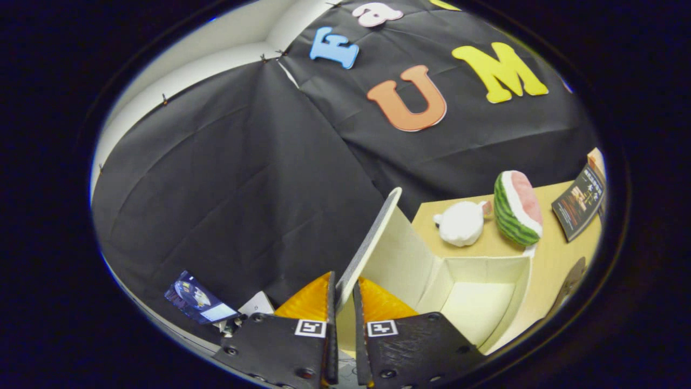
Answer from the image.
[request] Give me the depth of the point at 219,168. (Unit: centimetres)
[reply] It's roughly 64.0 cm from the lens.
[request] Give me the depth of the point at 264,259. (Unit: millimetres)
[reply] Close to 752 mm.
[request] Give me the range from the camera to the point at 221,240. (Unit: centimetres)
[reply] Somewhere near 65.0 cm.
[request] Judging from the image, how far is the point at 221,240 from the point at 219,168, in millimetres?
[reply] Just about 396 mm.
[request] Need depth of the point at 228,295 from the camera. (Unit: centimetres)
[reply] Maybe 65.0 cm.
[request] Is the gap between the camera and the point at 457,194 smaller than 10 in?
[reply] nope
